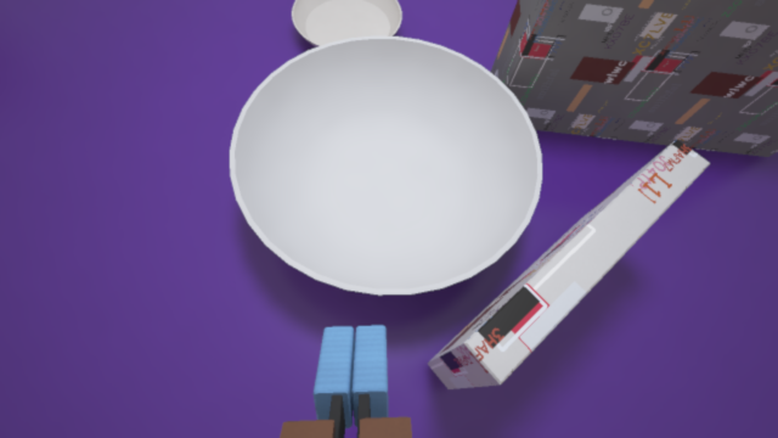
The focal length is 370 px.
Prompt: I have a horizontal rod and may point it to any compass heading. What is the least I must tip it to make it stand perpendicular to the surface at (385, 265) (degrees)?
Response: 50

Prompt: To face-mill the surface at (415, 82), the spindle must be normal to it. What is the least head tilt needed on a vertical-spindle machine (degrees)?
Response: 50

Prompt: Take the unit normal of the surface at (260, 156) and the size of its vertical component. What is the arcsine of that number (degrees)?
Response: 33

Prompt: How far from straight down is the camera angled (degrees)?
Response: 26

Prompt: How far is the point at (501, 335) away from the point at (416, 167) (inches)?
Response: 7

